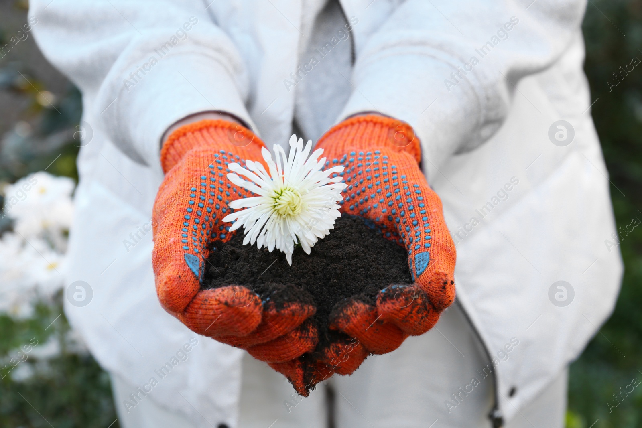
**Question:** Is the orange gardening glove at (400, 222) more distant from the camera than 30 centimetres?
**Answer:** Yes.

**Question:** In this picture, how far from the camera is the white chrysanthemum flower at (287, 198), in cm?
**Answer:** Roughly 53 centimetres.

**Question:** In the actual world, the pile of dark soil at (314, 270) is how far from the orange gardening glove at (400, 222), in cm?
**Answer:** Just about 7 centimetres.

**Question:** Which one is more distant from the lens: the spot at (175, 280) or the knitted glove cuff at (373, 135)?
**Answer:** The knitted glove cuff at (373, 135) lies farther out.

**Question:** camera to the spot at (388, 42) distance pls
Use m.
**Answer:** Approximately 0.61 metres.

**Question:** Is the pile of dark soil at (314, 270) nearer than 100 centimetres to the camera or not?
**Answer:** Yes.

